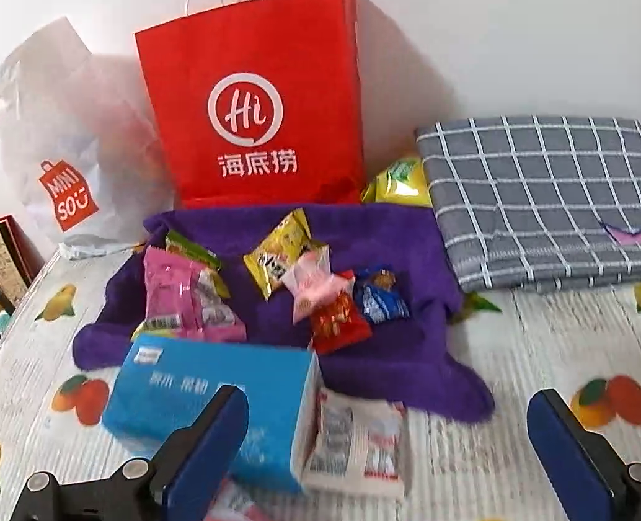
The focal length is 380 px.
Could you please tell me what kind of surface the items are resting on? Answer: They are on a pale surface with a wood-plank look, decorated with pictures of fruit.
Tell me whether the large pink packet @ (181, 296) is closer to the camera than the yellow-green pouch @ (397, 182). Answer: Yes.
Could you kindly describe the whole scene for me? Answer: Several small, brightly coloured packets lie on a crumpled purple cloth, with a blue box and a whitish packet in front of it. Behind are a white plastic bag and a red bag with a round white logo, and a folded grey checked cloth lies to the right. Two dark gripper jaws reach in from the bottom corners, and a plain pale wall is in the background.
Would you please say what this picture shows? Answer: It shows a robot gripper's two jaws in front of a group of colourful snack packets, a purple cloth, a blue box, shopping bags and a checked cloth.
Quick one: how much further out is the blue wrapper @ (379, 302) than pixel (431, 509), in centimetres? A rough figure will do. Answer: 12 cm.
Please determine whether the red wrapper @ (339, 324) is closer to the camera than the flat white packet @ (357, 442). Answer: No.
